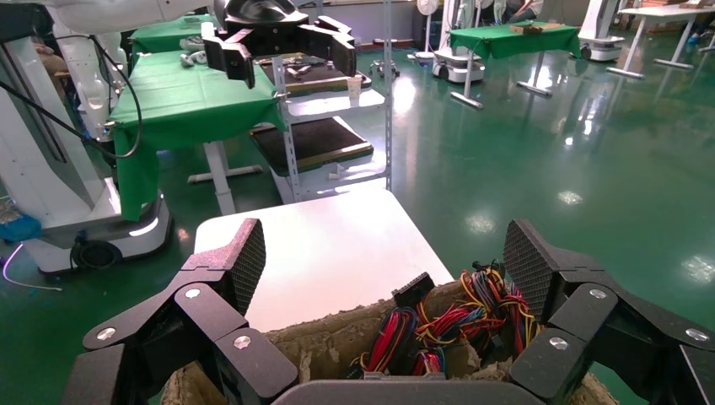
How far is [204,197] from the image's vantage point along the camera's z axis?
7.320 feet

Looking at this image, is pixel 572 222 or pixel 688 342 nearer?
pixel 688 342

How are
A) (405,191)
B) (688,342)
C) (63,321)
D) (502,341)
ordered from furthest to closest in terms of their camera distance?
(405,191), (63,321), (502,341), (688,342)

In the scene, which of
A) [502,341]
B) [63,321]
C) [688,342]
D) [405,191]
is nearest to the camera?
[688,342]

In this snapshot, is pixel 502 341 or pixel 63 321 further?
pixel 63 321

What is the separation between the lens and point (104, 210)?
1692 millimetres

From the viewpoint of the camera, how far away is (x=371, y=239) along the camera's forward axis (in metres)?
0.96

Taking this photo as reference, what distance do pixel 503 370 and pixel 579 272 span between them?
34.4cm

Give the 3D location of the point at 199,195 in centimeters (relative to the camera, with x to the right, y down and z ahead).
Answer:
(-98.2, -6.9, 224.4)

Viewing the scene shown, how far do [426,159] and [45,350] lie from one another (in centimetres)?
210.7

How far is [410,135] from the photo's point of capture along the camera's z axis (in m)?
2.74

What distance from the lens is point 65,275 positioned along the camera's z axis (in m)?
1.69

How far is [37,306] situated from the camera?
1.54 m

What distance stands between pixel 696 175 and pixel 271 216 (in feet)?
8.13

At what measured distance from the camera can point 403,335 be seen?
0.40m

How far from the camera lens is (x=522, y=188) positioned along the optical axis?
2.09 m

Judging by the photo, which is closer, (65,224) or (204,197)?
(65,224)

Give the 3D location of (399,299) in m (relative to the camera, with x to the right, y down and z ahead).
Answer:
(0.045, 0.105, 0.420)

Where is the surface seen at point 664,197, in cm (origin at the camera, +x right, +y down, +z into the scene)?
(164.9, -5.2, 196.9)

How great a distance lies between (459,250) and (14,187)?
1881 millimetres

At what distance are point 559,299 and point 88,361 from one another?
0.395ft

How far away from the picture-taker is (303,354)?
400mm

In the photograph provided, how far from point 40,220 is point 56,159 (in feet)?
0.94
